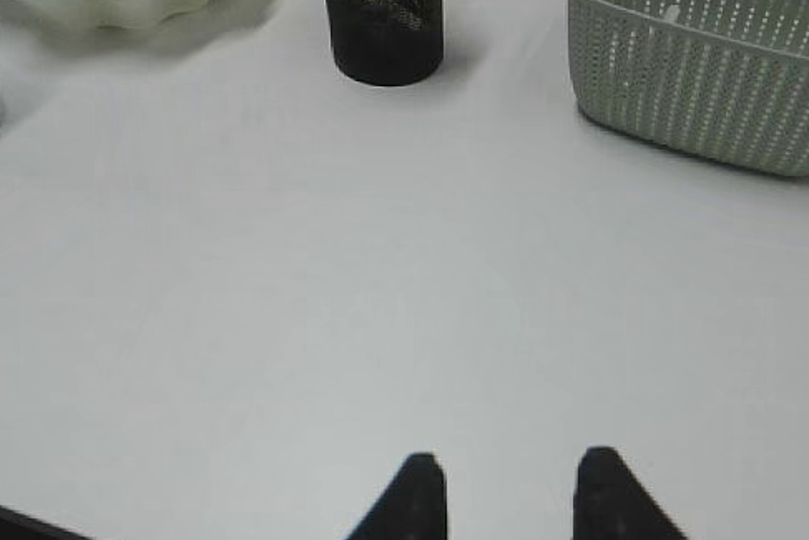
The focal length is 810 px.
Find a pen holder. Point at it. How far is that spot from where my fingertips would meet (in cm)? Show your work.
Where the fingertips would meet: at (517, 519), depth ~ 12.1 cm
Pen holder: at (384, 29), depth ~ 52.1 cm
Forward = object depth - fingertip depth = 52.1 - 12.1 = 40.0 cm
Right of the fingertips ~ -8.8 cm
Down from the fingertips ~ -22.8 cm
Distance = sqrt(forward**2 + right**2 + down**2) = sqrt(40.0**2 + (-8.8)**2 + (-22.8)**2) = 46.9 cm
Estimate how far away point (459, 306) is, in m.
0.435
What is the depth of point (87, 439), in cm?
37.3
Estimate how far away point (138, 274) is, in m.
0.431
